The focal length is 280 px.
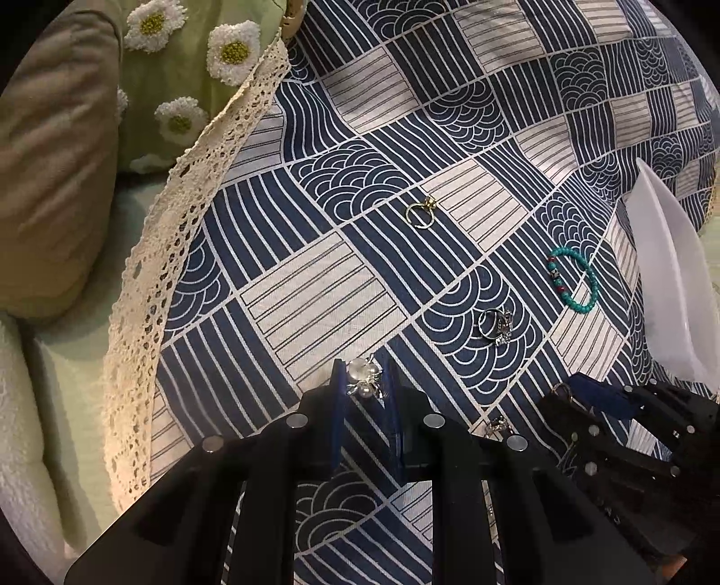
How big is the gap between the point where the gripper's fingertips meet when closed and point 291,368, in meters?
0.038

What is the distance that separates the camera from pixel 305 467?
0.061 meters

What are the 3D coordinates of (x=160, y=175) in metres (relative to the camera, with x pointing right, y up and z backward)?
(-0.179, 0.112, -0.185)

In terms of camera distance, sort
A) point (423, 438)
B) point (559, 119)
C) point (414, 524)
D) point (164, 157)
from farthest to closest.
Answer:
point (559, 119)
point (164, 157)
point (414, 524)
point (423, 438)

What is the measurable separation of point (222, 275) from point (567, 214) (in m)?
0.300

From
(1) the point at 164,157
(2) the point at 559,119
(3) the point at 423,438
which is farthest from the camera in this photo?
(2) the point at 559,119

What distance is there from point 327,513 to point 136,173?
31.5 cm

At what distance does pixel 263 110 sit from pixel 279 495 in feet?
0.663

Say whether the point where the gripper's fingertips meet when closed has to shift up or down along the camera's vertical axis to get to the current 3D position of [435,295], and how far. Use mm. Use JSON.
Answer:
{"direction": "up", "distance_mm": 37}

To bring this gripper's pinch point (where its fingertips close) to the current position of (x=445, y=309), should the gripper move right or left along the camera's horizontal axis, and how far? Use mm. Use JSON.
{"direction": "right", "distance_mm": 52}

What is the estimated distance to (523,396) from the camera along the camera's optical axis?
14.6 centimetres

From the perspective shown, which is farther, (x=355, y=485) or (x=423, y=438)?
(x=355, y=485)

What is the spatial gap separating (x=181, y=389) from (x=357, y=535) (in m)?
0.131

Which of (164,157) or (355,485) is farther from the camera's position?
(164,157)

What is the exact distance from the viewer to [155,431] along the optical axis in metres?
0.119

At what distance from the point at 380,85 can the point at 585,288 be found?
0.256 m

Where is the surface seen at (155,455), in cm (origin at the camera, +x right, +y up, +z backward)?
(-12.4, -9.5, -11.4)

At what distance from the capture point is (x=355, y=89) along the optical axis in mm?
198

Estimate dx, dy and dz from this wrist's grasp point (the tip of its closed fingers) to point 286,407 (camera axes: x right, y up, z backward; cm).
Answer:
(-3.8, -2.3, -0.4)

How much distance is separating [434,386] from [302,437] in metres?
0.095

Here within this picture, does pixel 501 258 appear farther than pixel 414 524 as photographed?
Yes

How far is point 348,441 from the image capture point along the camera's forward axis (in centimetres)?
13.1

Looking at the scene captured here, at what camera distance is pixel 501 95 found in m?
0.190

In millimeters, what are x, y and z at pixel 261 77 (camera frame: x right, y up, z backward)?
(-66, 151, -135)

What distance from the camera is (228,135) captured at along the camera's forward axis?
0.140 m

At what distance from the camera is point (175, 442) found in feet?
0.394

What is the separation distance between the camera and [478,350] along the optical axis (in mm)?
154
